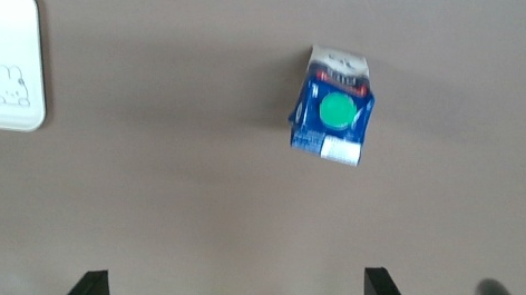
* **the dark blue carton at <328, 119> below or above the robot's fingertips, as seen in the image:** above
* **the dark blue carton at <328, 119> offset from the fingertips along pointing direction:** 266 millimeters
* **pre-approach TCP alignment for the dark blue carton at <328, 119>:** right: 75 millimeters, up: 28 millimeters
